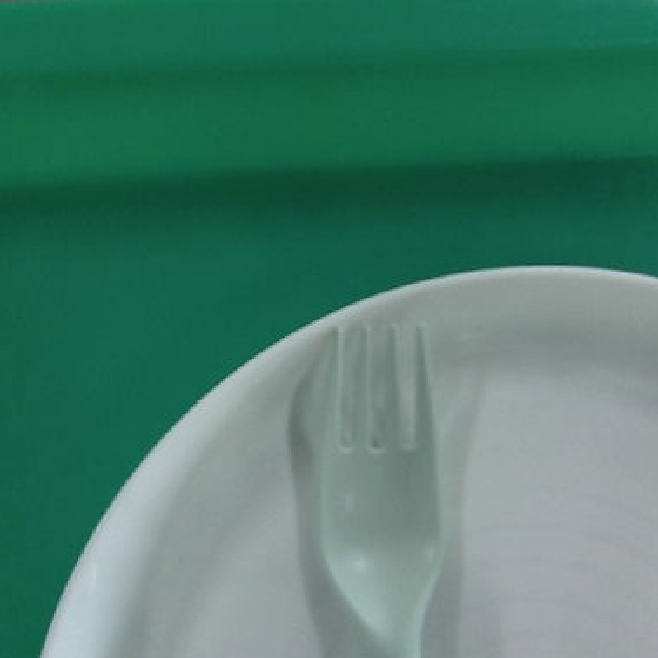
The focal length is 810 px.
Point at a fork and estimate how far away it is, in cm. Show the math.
Location: (380, 528)
Edge pixels: (319, 544), (443, 544)
Apparent span = 443 − 319 = 124 px
Physical span ≈ 2.4 cm
Depth = focal length × physical span ÷ apparent span = 810 × 2.4 ÷ 124 = 15.7 cm
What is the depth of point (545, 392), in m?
0.159
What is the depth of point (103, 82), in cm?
14.2
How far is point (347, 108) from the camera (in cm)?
15.2
